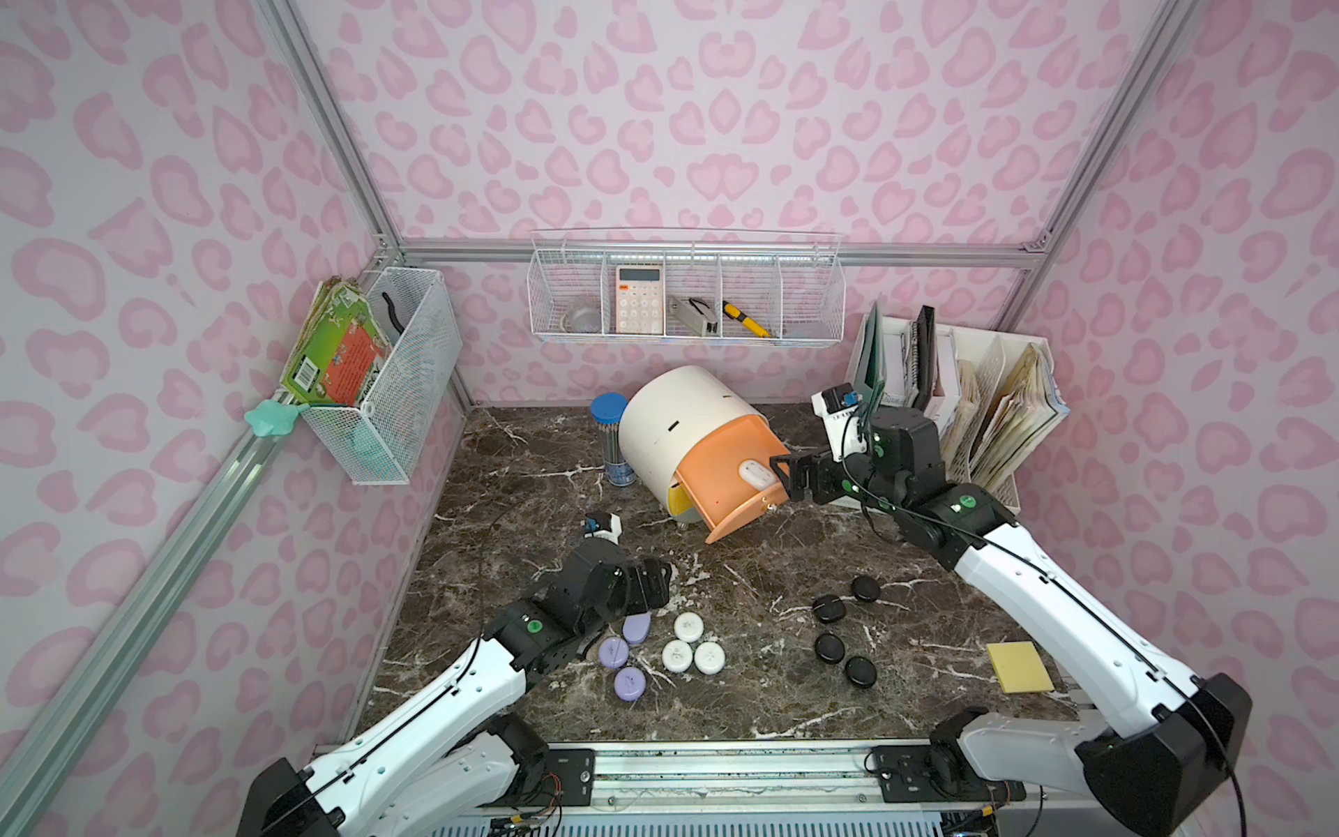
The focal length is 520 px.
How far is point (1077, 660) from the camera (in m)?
0.438
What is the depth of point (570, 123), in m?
0.830
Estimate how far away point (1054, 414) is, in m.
0.850
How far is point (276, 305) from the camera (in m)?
0.719
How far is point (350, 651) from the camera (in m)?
0.865
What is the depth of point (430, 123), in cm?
82.0
